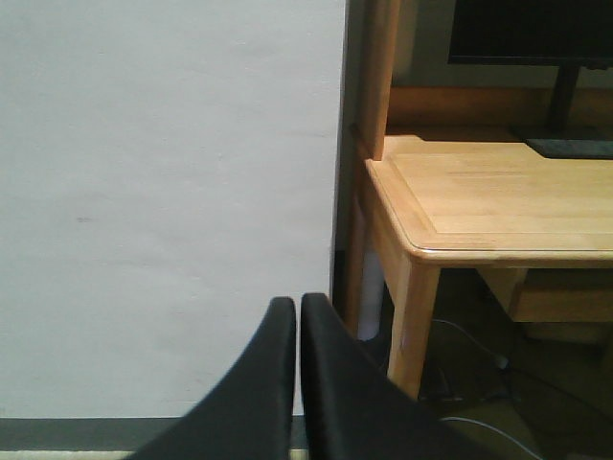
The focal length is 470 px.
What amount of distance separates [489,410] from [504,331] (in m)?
0.340

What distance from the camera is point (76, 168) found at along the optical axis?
2.633 ft

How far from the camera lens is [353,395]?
7.5cm

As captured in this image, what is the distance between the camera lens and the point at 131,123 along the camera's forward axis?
772 mm

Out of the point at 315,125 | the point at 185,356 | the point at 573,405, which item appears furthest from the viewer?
the point at 573,405

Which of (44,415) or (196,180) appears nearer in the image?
(196,180)

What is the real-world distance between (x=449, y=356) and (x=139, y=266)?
97.8 cm

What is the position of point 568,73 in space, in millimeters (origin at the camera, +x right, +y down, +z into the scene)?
(515, -259, 909)

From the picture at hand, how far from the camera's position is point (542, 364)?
1402 millimetres

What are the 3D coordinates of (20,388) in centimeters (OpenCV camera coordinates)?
(-58.1, 37.7, 100.7)

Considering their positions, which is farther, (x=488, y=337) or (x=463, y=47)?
(x=488, y=337)

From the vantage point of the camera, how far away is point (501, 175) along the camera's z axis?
0.761 meters

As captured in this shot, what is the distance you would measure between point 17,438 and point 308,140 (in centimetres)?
95.1

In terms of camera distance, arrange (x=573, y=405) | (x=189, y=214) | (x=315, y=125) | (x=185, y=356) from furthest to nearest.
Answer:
(x=573, y=405), (x=185, y=356), (x=189, y=214), (x=315, y=125)

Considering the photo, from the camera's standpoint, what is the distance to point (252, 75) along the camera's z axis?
74.5cm

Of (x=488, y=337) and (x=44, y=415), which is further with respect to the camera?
(x=488, y=337)

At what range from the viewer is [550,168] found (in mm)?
794

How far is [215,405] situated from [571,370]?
1.594 m

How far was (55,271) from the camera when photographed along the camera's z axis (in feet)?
2.917

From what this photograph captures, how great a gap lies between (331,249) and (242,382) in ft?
2.624

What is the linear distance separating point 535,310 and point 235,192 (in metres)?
0.495

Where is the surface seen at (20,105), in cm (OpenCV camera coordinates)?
(-43.5, -16.4, 75.4)

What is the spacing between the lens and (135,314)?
3.077 feet
